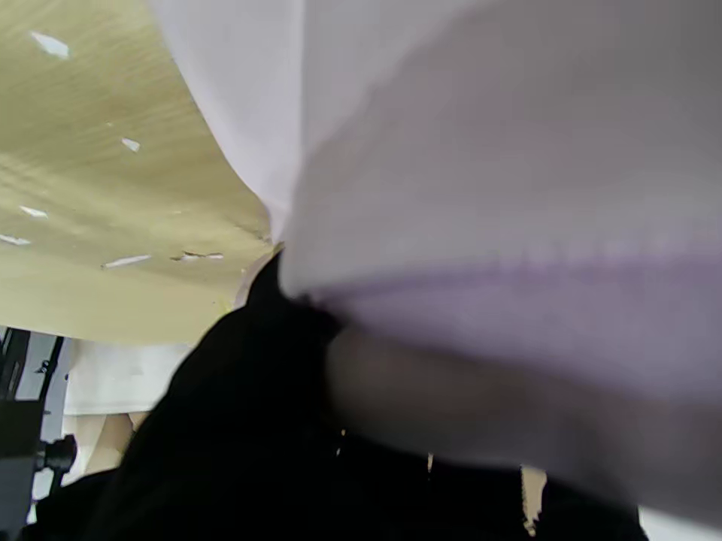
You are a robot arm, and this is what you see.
Q: the depth at the surface at (22, 86)?
A: 179 mm
Q: the depth at the surface at (111, 267)?
A: 411 mm
Q: the depth at the surface at (92, 261)?
A: 399 mm
Q: the depth at the surface at (244, 233)?
A: 325 mm
